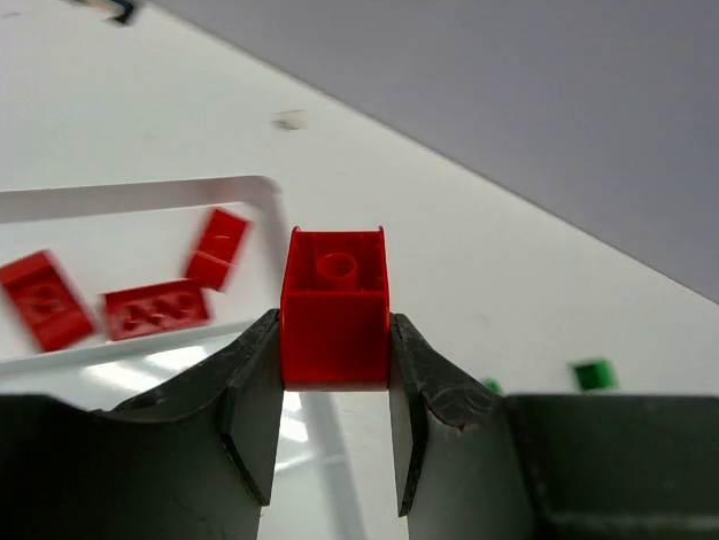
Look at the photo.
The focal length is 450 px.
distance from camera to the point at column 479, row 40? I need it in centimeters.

~37.7 cm

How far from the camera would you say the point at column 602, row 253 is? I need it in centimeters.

~56.8 cm

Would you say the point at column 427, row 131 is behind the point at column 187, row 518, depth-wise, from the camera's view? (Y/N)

Y

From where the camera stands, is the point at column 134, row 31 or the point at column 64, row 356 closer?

the point at column 64, row 356

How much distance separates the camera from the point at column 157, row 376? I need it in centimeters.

~29.6 cm

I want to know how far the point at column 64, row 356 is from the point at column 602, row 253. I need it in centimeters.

~57.4 cm

